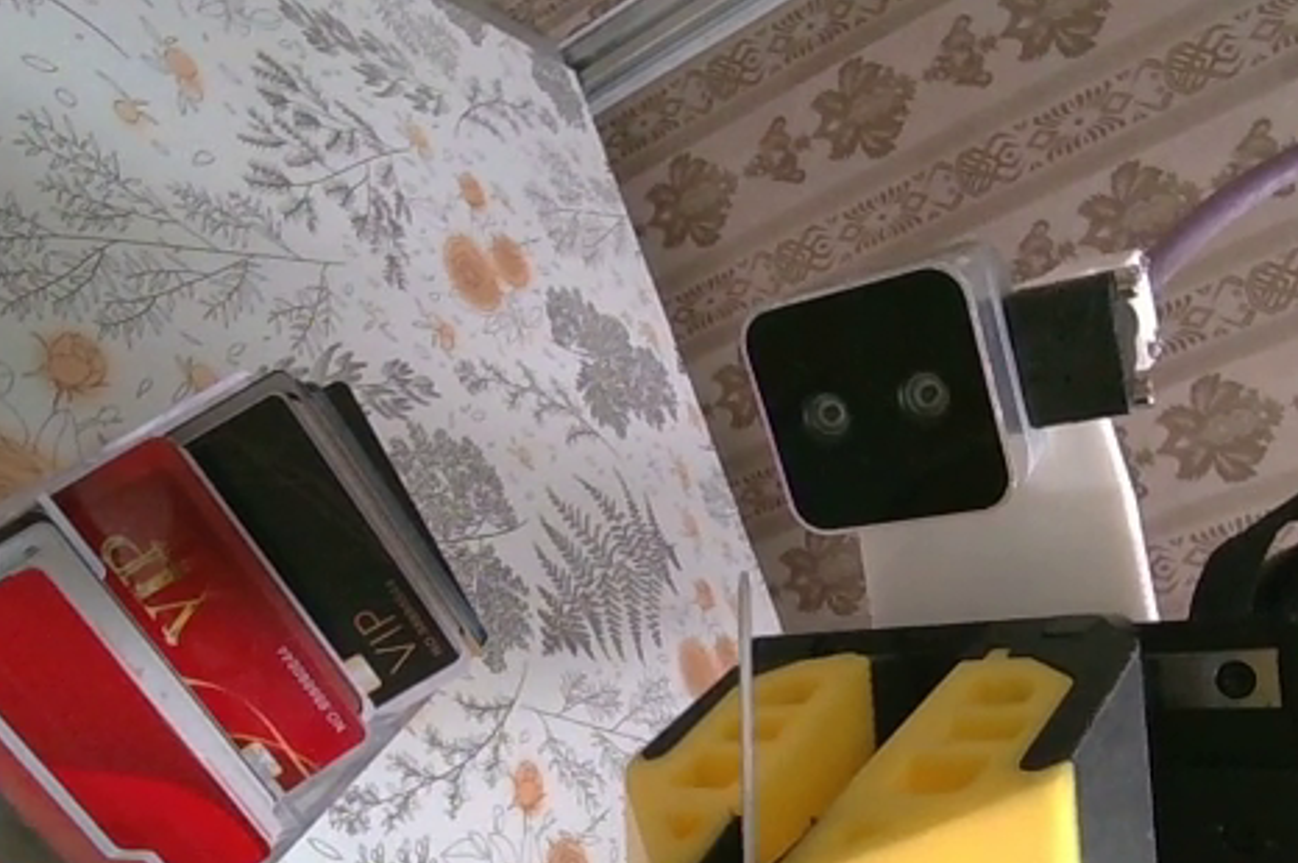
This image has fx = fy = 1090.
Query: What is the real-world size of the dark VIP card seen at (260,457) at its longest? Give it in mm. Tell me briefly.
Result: Best guess, 85 millimeters.
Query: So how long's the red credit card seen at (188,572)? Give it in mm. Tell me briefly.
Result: Around 91 millimeters, longest side.
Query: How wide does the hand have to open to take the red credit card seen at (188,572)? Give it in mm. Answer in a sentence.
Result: I'd say 32 millimeters.
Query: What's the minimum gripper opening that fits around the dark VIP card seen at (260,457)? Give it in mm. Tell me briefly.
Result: Approximately 25 millimeters.
